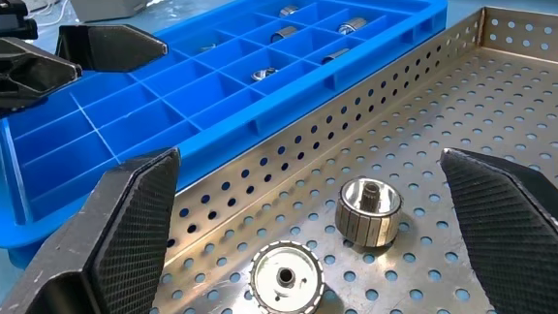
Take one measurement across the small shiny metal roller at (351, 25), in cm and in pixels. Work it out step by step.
Physical size ≈ 2.7 cm
Endpoints: (339, 31), (364, 19)
Size in pixels = √((364 − 339)² + (31 − 19)²) = 28 px
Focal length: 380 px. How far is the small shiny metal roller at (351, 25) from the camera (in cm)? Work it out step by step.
Depth = focal length × physical size / size in pixels = 380 × 2.7 / 28 = 36.6 cm
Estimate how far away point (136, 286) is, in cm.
7.1
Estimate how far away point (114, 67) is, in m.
0.226
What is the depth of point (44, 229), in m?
0.185
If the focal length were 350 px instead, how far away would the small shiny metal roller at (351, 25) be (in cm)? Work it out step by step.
Depth = focal length × physical size / size in pixels = 350 × 2.7 / 28 = 33.8 cm
